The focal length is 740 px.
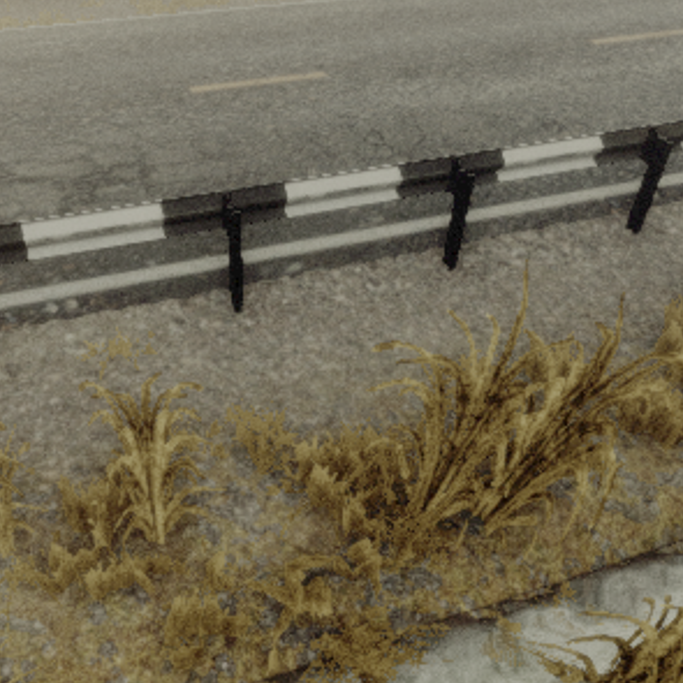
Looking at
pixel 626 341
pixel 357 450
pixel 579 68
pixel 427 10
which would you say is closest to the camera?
pixel 357 450

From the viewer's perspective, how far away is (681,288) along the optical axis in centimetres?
688

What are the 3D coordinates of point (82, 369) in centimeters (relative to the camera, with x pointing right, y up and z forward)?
(-197, -23, 545)

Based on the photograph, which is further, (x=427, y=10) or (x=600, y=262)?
(x=427, y=10)

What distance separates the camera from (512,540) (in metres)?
4.56

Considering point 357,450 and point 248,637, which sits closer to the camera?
point 248,637

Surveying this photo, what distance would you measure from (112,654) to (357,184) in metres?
4.09

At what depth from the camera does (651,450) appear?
522cm

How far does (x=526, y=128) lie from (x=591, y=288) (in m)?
2.87

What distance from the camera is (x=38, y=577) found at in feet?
12.5

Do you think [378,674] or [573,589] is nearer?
[378,674]

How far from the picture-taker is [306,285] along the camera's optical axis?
6478 mm

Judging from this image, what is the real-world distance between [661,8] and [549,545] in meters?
11.2

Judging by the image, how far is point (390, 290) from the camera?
654 cm

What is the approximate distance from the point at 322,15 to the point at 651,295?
25.5ft

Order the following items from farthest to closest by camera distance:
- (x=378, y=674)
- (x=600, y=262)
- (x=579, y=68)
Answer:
1. (x=579, y=68)
2. (x=600, y=262)
3. (x=378, y=674)

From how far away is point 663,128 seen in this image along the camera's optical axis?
7374 mm

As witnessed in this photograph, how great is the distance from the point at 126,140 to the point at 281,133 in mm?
1682

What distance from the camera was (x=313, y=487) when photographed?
444cm

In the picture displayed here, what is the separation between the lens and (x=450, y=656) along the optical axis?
165 inches

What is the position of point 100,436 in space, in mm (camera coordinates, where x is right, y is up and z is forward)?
(-1661, -665, 4906)

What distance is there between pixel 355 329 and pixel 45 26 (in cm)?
843

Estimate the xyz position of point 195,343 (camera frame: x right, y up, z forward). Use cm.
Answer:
(-117, -4, 579)
